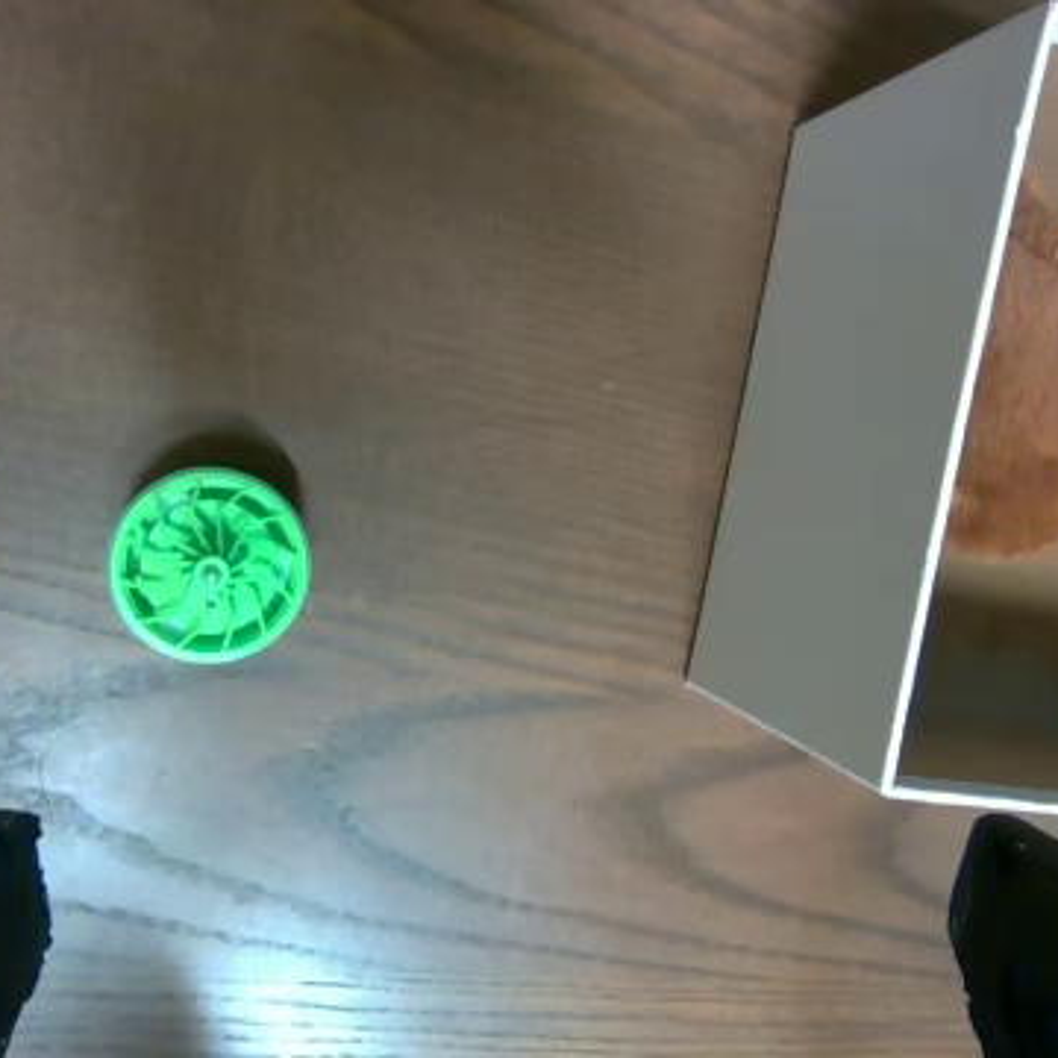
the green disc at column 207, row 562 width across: 0.051 metres
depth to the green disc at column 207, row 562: 0.248 metres
